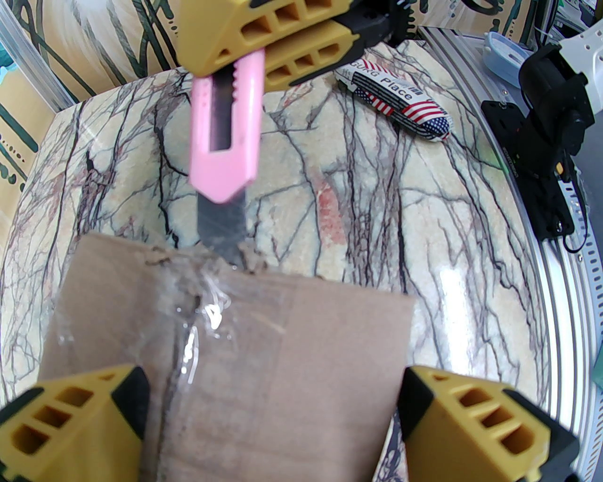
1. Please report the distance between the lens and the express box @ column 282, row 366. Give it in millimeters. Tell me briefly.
About 85 mm.
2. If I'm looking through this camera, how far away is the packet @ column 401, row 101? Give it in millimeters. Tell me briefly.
About 295 mm.
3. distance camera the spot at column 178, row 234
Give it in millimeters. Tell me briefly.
Looks like 307 mm.
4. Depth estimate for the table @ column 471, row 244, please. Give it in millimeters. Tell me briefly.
The table @ column 471, row 244 sits about 251 mm away.
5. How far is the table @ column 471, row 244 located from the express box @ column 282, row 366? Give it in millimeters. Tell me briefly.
Roughly 248 mm in a straight line.
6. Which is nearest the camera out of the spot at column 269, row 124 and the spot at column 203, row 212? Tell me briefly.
The spot at column 203, row 212, by the look of it.
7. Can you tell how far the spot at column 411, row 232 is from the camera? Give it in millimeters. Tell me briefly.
It's about 267 mm away.
